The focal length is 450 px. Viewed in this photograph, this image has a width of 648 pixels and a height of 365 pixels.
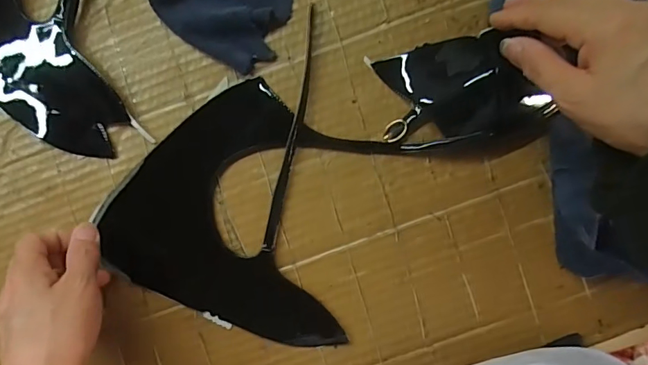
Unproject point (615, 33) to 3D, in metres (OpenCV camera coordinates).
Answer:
(0.154, -0.078, 0.245)

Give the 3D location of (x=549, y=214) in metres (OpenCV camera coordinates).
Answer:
(0.169, 0.024, 0.344)

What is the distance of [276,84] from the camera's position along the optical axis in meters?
0.351

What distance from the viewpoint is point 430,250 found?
1.136 feet

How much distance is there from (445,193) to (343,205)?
0.078 metres

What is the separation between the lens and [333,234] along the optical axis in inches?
13.70

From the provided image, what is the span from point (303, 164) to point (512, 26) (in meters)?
0.171

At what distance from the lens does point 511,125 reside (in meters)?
0.344

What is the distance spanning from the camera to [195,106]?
35.1 centimetres

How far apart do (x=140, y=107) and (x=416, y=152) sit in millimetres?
216

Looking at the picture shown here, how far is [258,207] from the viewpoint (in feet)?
1.146

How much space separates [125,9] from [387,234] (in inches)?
10.65

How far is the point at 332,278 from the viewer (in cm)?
34.7

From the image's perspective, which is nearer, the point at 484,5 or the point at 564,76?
the point at 564,76

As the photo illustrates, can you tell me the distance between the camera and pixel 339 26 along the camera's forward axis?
35.1cm

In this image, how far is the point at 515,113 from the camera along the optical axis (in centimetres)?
33.9

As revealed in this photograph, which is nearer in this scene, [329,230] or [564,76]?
[564,76]

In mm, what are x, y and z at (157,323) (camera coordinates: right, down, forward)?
(-129, 109, 346)

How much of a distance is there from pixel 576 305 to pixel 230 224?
26.9 cm

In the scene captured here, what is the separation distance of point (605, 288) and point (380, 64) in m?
0.237
